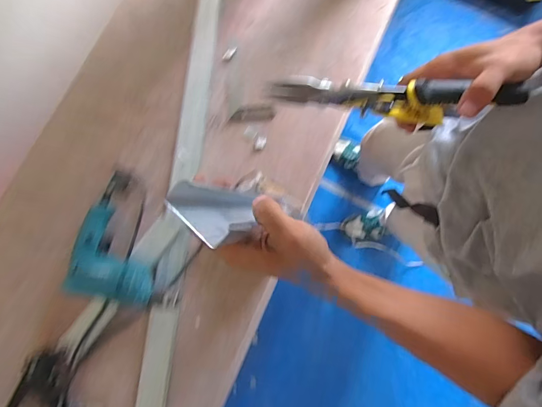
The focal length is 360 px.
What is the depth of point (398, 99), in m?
0.319
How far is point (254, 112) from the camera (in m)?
0.781
